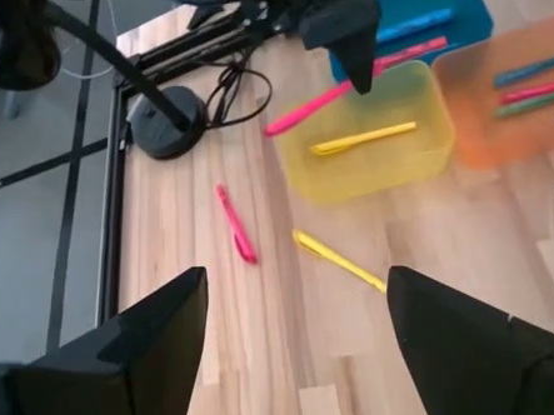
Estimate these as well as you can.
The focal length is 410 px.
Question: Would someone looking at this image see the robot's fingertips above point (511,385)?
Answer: yes

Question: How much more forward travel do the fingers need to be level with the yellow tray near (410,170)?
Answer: 0.352 metres

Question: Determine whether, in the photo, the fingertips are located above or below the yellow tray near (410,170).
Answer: below

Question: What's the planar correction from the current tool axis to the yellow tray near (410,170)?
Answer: 0.154 metres right, 0.051 metres down

